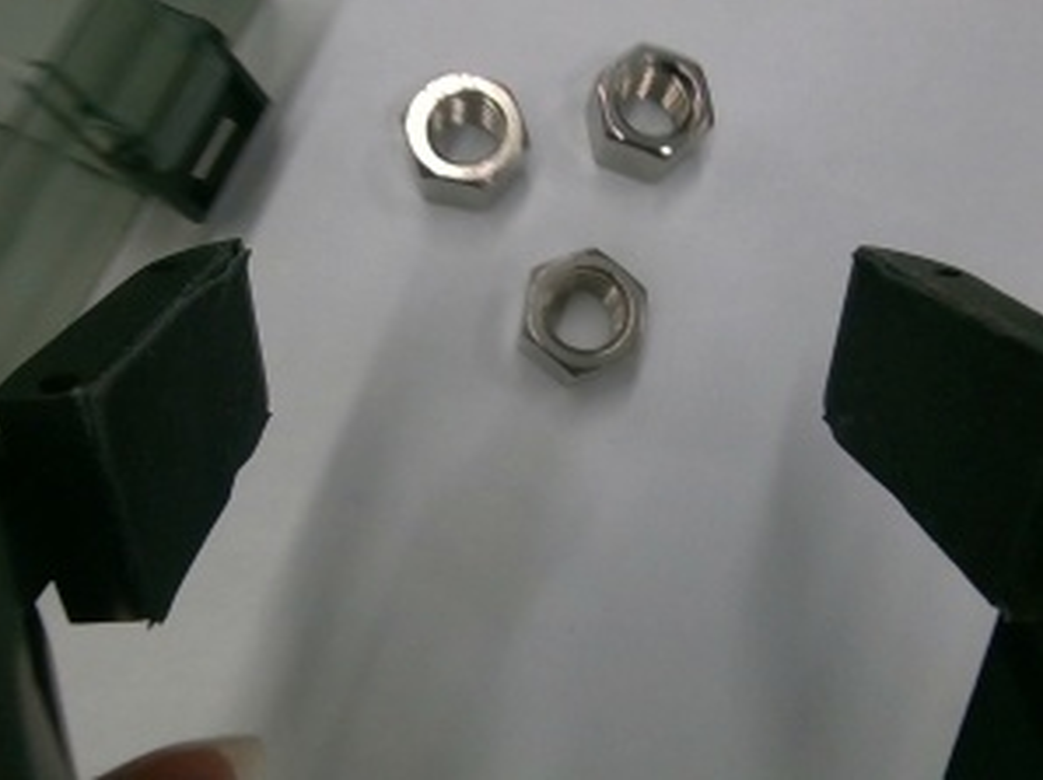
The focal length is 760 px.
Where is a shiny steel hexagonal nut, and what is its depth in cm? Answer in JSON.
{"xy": [589, 274], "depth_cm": 13.7}
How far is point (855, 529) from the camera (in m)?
0.139
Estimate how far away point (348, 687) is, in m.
0.130
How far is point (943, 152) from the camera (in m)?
0.152
